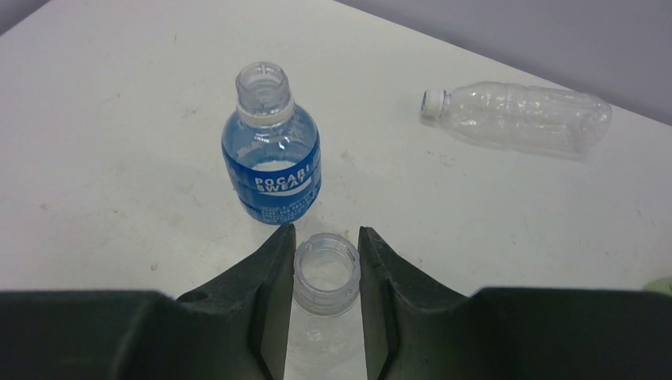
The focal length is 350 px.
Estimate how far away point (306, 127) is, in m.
0.208
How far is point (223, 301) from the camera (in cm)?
7.0
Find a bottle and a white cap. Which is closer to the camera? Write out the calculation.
Bottle: at (269, 136), depth ≈ 19.3 cm
White cap: at (435, 95), depth ≈ 40.8 cm
Compare the depths: 19.3 < 40.8
Answer: bottle
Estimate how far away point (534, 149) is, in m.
0.435
